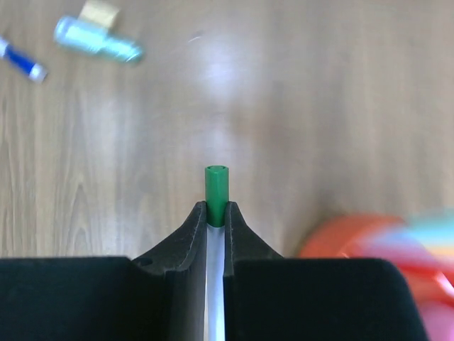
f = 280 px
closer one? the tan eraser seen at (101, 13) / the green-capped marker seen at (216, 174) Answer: the green-capped marker
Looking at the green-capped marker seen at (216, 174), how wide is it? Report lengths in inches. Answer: 0.4 inches
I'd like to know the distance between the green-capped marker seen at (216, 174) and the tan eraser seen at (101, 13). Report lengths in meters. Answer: 0.252 meters
